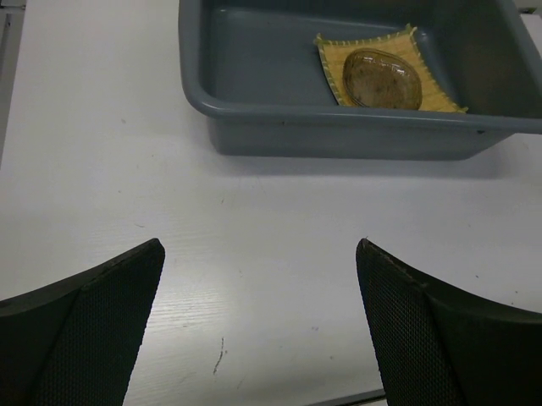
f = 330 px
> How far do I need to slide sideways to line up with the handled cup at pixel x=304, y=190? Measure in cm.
Not in frame
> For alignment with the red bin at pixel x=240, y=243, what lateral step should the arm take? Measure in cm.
No red bin in this image
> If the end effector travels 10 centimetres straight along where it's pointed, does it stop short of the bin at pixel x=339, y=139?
Yes
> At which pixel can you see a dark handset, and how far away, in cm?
Not in frame
